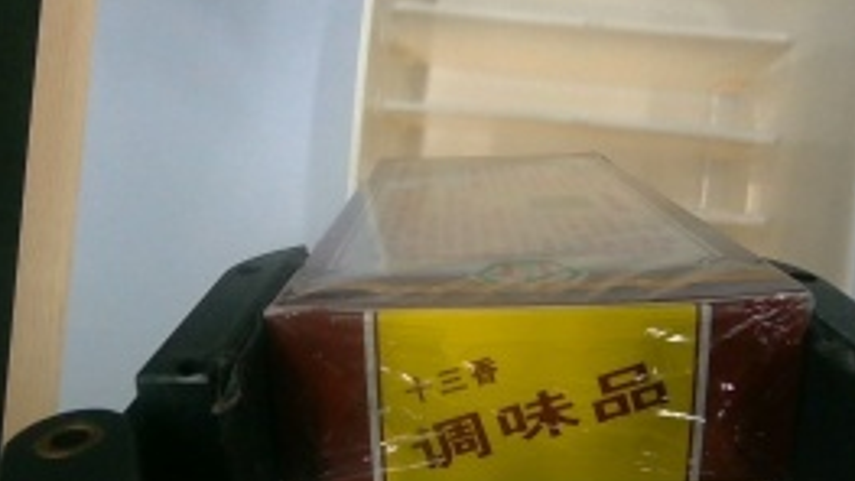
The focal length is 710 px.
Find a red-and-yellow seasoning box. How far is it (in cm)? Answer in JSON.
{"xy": [538, 339], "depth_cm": 7.6}
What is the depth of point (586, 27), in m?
0.257
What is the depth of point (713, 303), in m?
0.075
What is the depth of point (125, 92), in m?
0.283
